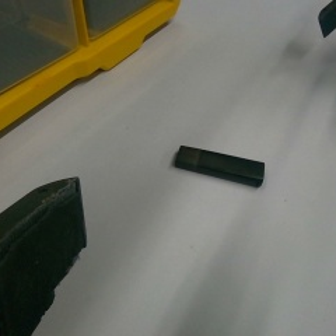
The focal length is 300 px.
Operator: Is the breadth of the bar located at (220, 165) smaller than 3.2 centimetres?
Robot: Yes
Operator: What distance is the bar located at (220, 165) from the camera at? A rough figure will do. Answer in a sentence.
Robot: The camera sees the bar located at (220, 165) at a depth of 21 centimetres.
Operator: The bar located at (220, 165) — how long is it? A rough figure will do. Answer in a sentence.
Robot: The overall length of the bar located at (220, 165) works out to 6 centimetres.
